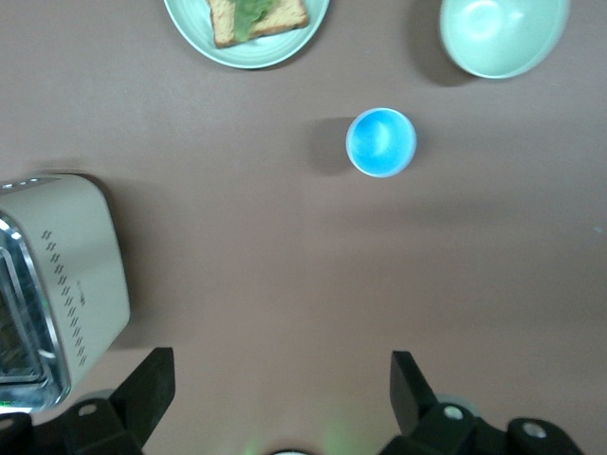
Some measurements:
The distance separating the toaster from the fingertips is 13.9 inches.
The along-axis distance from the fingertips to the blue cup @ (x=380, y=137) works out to 13.1 inches.
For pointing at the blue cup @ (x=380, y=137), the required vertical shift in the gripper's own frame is up.
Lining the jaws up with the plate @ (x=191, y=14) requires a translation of 5.1 inches to the left and 11.7 inches up.
